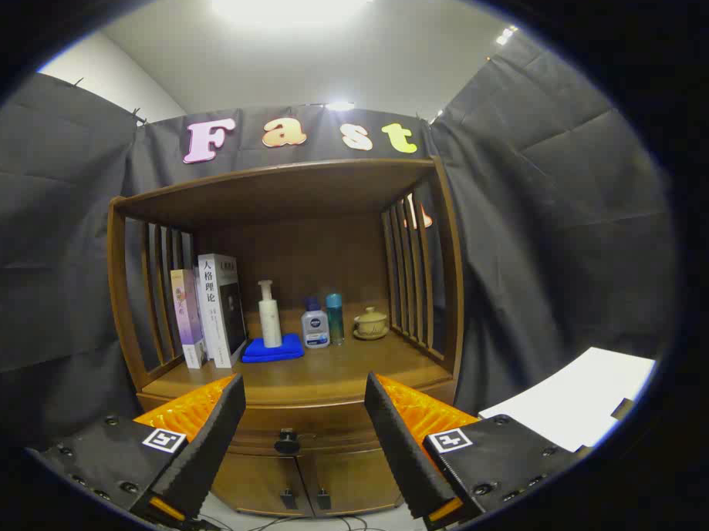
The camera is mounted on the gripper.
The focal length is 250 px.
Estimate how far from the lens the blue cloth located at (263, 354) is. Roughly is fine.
0.47 meters

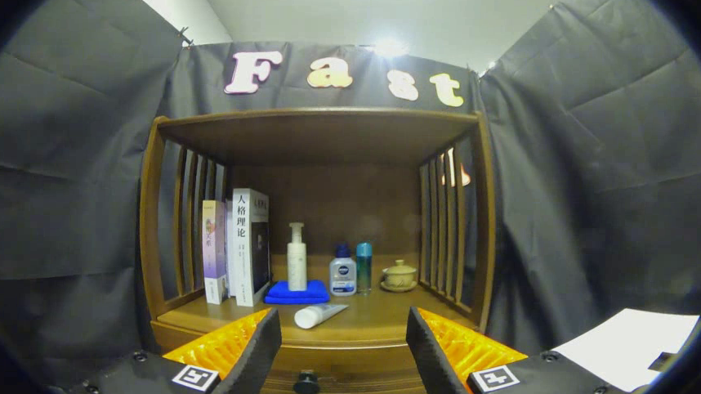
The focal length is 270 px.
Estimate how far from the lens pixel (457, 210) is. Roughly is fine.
0.47 meters

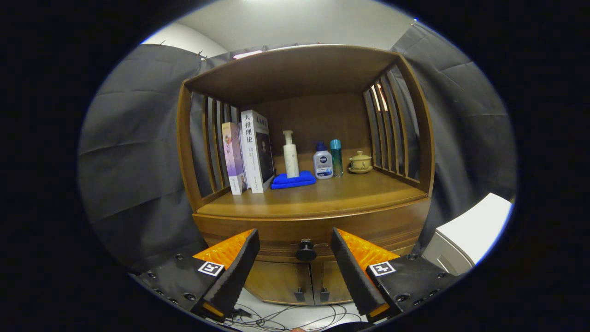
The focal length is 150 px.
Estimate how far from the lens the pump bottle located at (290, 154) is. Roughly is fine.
0.48 meters

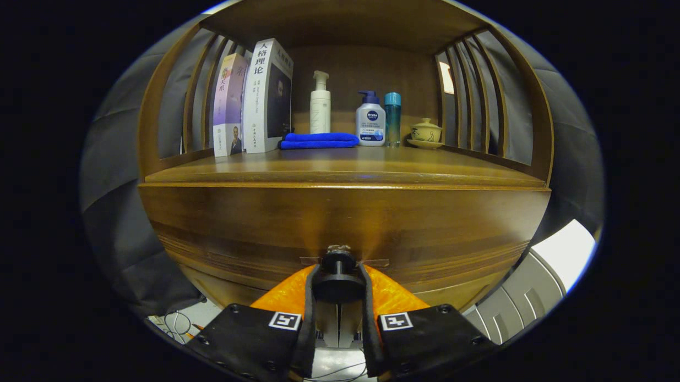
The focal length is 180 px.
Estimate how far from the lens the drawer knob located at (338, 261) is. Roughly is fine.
0.13 meters

